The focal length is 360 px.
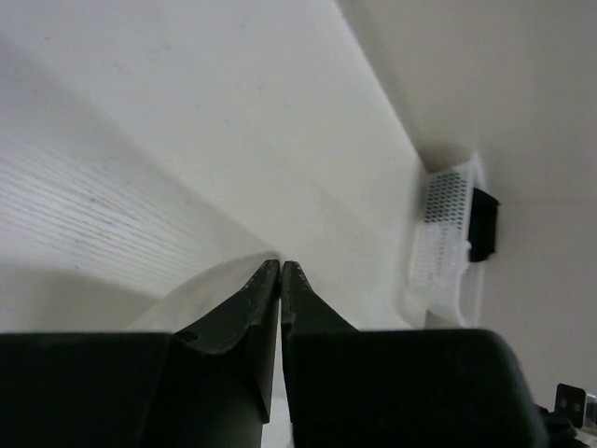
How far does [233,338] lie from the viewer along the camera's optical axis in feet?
0.236

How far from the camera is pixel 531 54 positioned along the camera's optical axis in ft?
1.689

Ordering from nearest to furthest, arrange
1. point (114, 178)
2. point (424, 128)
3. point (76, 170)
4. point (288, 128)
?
point (76, 170) → point (114, 178) → point (288, 128) → point (424, 128)

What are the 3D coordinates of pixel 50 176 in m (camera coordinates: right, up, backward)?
(-0.150, 0.033, -0.225)

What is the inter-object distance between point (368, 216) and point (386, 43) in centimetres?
27.2

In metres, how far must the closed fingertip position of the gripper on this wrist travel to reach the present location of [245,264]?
0.219

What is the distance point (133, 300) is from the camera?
27.0 centimetres

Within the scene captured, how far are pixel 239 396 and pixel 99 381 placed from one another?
0.028 m

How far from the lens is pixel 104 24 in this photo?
0.249 m

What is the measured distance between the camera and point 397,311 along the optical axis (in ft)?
2.295

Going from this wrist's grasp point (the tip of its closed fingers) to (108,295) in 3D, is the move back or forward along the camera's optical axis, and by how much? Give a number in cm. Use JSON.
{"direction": "forward", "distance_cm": 10.5}

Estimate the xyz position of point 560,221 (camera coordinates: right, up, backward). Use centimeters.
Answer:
(61.4, 1.7, -82.3)

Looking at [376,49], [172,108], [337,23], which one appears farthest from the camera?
[376,49]

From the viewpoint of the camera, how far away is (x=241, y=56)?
35.2 cm

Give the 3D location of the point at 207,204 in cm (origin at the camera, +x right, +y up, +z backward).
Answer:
(-7.5, 2.2, -32.4)

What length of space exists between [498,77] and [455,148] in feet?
0.692

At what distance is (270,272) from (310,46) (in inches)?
15.64

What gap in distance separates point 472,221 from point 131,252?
79.4 cm

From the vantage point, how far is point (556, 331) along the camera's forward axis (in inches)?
29.29

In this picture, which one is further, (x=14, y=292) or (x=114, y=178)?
(x=114, y=178)

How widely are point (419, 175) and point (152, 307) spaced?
0.661m

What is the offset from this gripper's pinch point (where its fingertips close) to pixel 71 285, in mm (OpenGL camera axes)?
(-139, -20, -86)

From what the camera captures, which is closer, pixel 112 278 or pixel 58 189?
pixel 58 189

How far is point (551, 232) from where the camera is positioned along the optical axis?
825 mm

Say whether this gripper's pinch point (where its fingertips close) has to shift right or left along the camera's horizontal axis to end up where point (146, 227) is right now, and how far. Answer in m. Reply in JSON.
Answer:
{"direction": "left", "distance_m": 0.106}

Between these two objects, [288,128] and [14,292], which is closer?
[14,292]

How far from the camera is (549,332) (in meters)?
0.750
